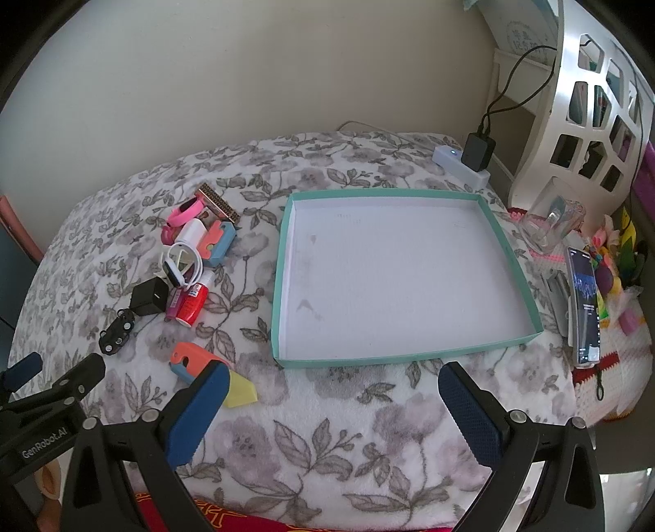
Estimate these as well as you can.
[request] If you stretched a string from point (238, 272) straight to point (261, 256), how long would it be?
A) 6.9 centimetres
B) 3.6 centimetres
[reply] B) 3.6 centimetres
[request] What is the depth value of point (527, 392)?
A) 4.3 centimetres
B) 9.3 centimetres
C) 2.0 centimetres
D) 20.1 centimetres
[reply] D) 20.1 centimetres
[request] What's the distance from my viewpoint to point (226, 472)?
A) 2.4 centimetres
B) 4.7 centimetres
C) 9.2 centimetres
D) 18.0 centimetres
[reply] D) 18.0 centimetres
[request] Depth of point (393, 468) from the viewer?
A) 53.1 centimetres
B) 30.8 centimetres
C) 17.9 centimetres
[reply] C) 17.9 centimetres
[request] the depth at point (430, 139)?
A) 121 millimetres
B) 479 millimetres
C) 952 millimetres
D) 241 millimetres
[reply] B) 479 millimetres
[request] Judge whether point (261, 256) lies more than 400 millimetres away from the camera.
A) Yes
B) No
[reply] B) No
